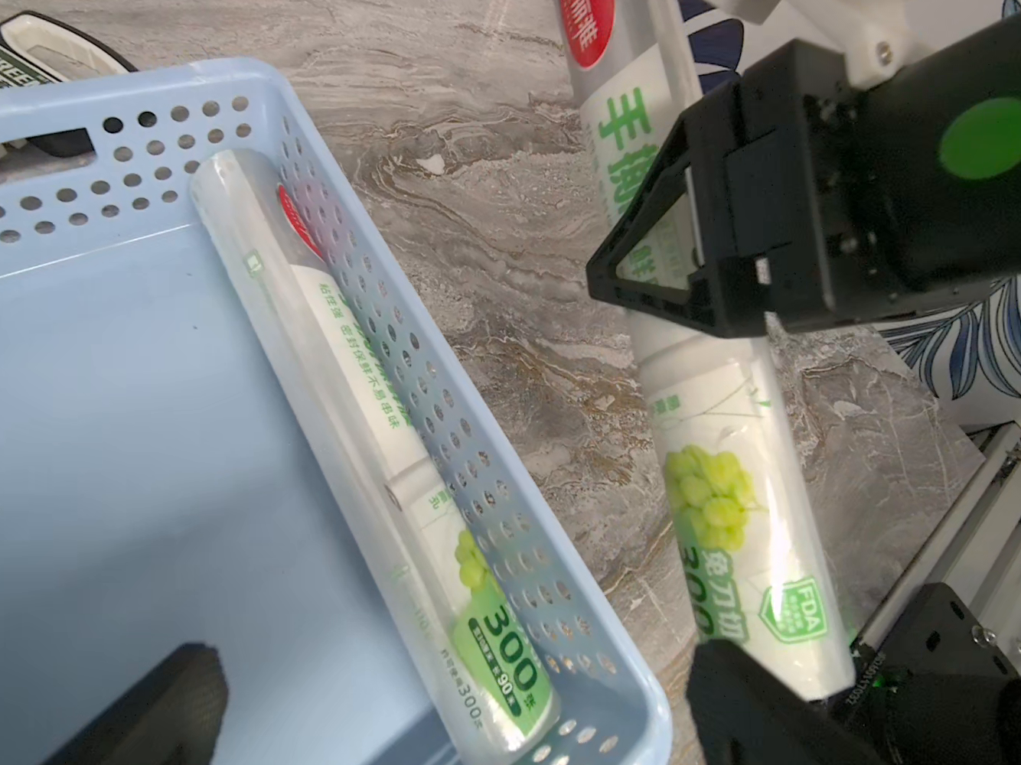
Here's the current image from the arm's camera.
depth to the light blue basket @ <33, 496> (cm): 22.2
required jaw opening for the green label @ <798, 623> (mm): 22
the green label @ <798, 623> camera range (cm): 17.7
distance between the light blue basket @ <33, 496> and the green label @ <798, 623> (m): 0.307
